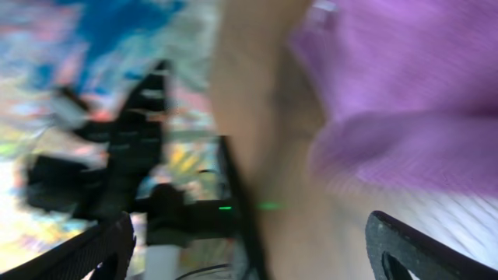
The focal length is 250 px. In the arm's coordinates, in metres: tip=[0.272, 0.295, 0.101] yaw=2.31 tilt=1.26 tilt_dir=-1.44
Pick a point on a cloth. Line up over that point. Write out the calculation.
Cloth: at (398, 57)
Where the gripper would land: (448, 215)
Error right in the image ≈ -0.022 m
Error up in the image ≈ 0.101 m
Image right, in the arm's axes = (cos(yaw), sin(yaw)) = (cos(2.31), sin(2.31)) = (-0.674, 0.739)
Image up, in the arm's axes = (-sin(yaw), cos(yaw)) = (-0.739, -0.674)
Move = error right * image right + error up * image up = -0.022 * (-0.674, 0.739) + 0.101 * (-0.739, -0.674) = (-0.060, -0.084) m
Target = tip + move = (0.272, 0.295) + (-0.060, -0.084) = (0.212, 0.211) m
Distance to move = sqrt((-0.060)^2 + (-0.084)^2) = 0.103 m
Already lined up (within 0.02 m)? 0.103 >= 0.02, so no
